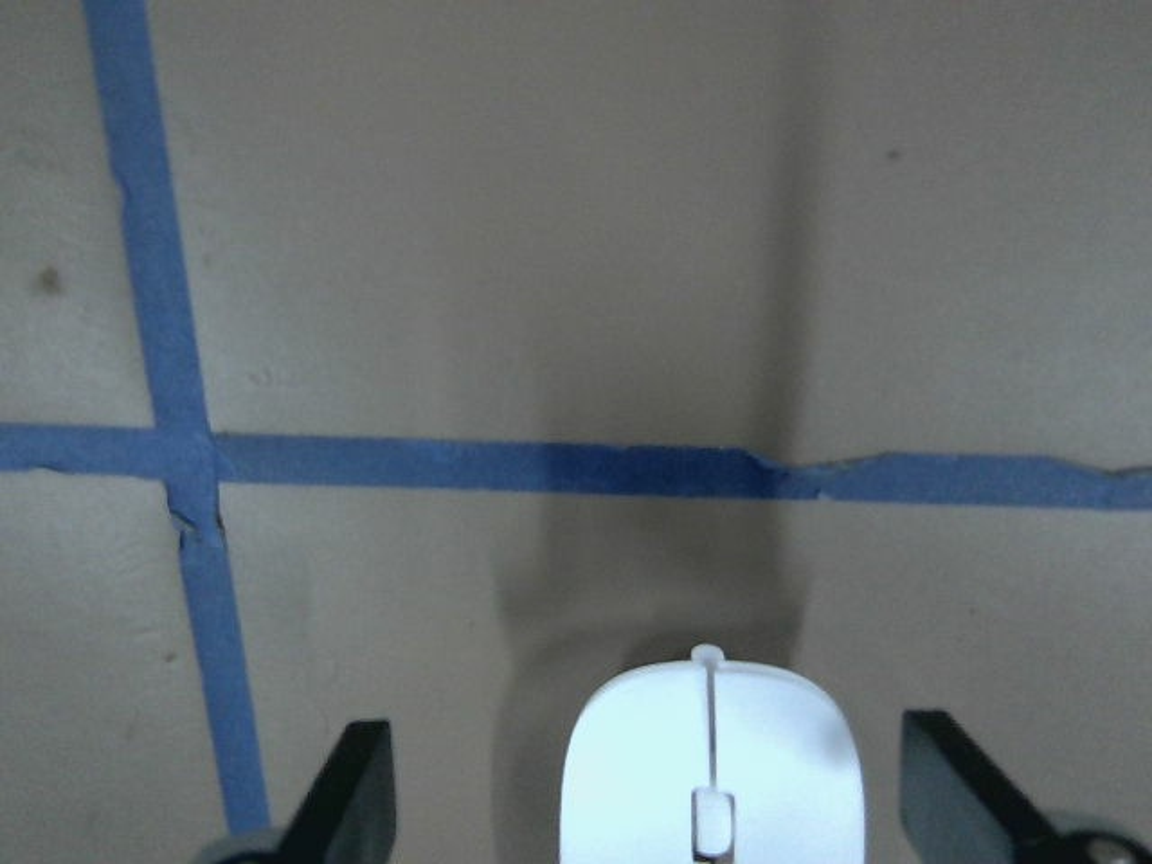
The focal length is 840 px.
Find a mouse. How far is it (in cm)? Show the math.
Position in the image: (706, 756)
Edge pixels: (567, 754), (855, 754)
Size in pixels = 855 - 567 = 288 px
Physical size: about 5.2 cm
Depth = focal length * physical size / size in pixels = 840 * 5.2 / 288 = 15.2 cm
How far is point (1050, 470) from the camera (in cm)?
14.8
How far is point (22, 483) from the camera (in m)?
0.159
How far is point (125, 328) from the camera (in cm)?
14.7
